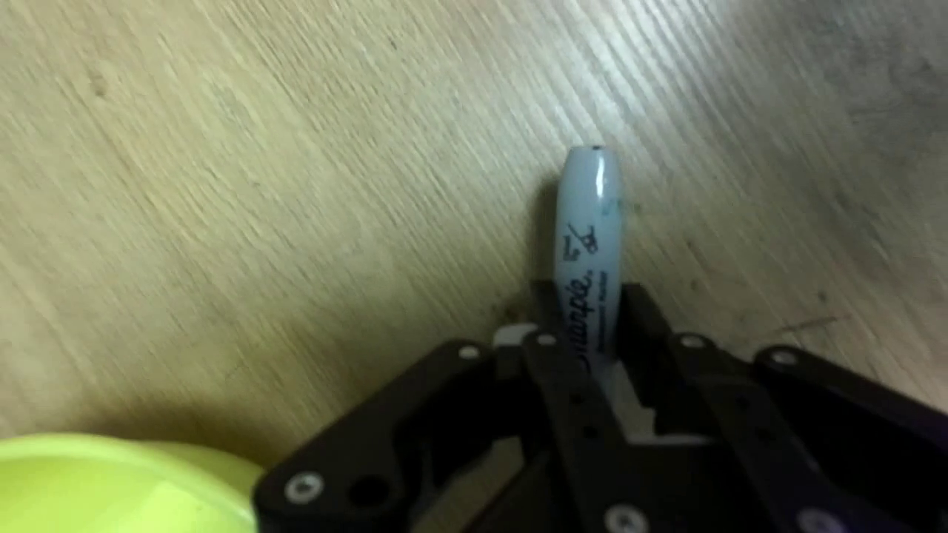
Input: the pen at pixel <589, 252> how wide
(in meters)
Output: Probably around 0.019 meters.
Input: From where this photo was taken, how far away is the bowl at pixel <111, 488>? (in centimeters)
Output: Somewhere near 21.3 centimeters.
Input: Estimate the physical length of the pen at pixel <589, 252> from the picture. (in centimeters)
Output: I make the pen at pixel <589, 252> about 6.1 centimeters.
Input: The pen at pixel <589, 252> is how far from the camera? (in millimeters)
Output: Close to 155 millimeters.
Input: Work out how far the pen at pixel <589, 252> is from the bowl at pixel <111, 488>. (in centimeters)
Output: Best guess: 20.6 centimeters.
